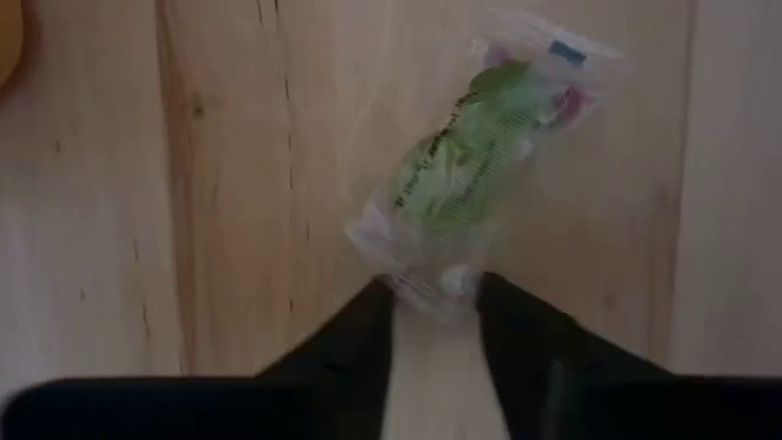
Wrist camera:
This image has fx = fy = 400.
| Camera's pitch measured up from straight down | 8 deg |
